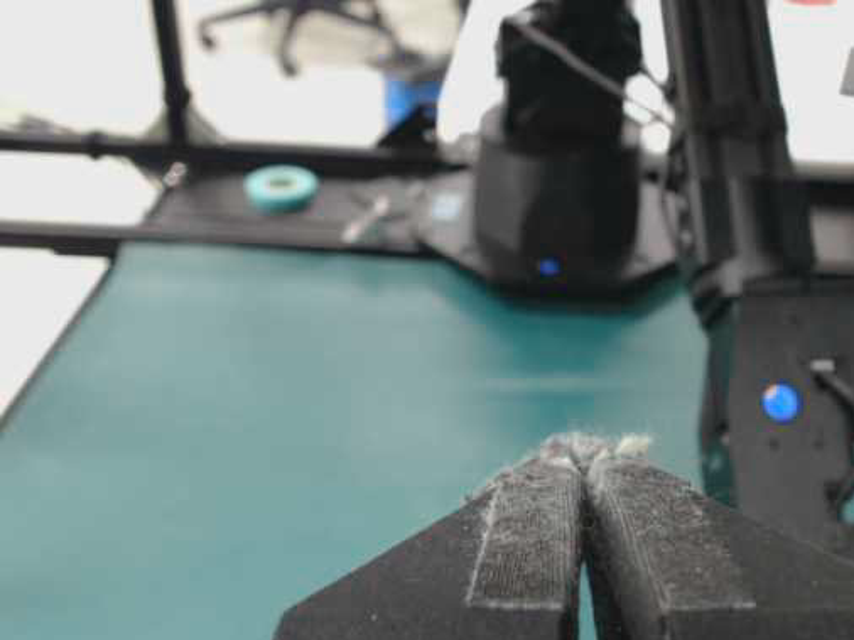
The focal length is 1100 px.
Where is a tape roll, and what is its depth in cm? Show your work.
Position in the image: (282, 184)
Edges: (245, 189), (316, 189)
Apparent size = 316 - 245 = 71 px
Real size ≈ 5.2 cm
Distance = focal length · real size / apparent size = 1100 · 5.2 / 71 = 80.6 cm
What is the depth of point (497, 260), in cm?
74.6
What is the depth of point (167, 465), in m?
0.577
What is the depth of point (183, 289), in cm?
71.5
